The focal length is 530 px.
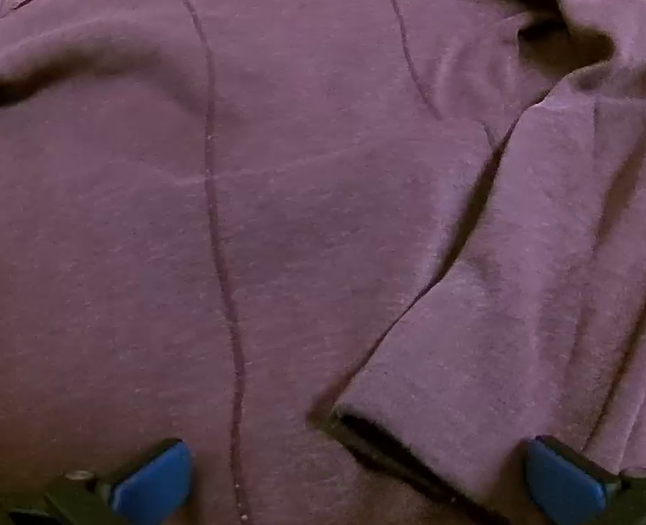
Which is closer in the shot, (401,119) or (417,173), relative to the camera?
(417,173)

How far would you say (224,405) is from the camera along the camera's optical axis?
6.01 inches

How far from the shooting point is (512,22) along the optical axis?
283 millimetres

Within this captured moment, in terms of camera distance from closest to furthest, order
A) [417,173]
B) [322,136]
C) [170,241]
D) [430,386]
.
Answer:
1. [430,386]
2. [170,241]
3. [417,173]
4. [322,136]

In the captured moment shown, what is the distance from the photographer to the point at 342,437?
14.2 cm

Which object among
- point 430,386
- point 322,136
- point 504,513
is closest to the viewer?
point 504,513

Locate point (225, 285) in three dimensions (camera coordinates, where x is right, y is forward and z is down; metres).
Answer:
(-0.032, 0.171, 0.007)

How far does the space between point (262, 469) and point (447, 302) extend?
0.250 feet

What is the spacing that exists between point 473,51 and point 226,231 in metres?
0.196

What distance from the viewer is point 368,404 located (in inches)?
5.43

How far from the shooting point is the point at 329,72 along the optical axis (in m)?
0.262

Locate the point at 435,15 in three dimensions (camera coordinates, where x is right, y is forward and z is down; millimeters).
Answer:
(65, 289, -152)

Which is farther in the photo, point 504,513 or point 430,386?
point 430,386

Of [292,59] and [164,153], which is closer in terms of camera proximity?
[164,153]

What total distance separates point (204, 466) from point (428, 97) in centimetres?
22.1

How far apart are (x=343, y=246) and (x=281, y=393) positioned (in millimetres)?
54

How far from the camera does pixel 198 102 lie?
0.234 meters

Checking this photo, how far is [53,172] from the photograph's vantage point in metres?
0.197

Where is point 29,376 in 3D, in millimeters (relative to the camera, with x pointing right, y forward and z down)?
(-97, 149, 34)

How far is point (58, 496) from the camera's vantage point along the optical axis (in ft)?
0.261

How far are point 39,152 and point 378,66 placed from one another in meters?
0.179

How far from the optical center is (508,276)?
0.165m

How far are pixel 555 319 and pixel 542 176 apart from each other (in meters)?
0.066
